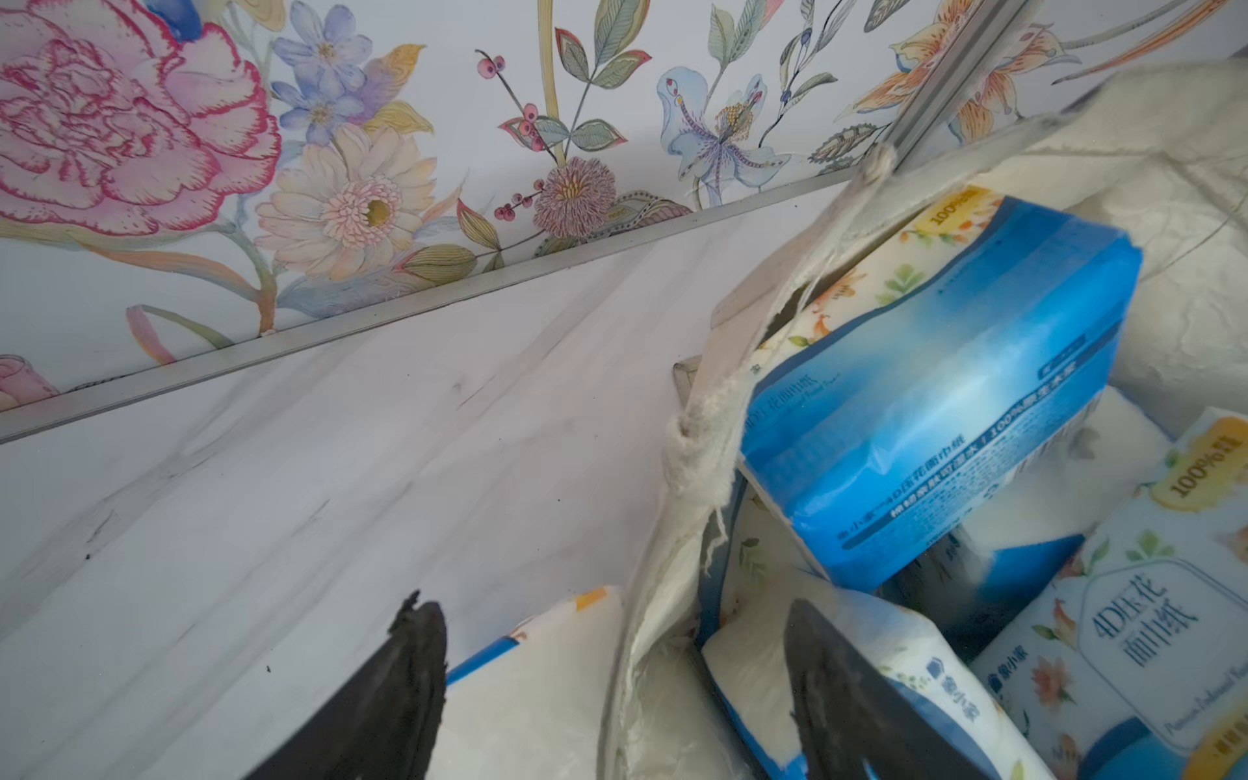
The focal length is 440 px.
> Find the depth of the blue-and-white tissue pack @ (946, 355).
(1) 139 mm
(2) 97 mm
1
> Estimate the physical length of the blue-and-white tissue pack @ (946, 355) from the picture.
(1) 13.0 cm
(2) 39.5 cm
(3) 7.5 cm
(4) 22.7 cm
1
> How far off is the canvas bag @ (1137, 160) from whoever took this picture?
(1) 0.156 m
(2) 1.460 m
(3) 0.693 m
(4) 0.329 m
1
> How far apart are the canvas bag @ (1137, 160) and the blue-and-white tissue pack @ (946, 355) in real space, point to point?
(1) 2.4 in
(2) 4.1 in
2
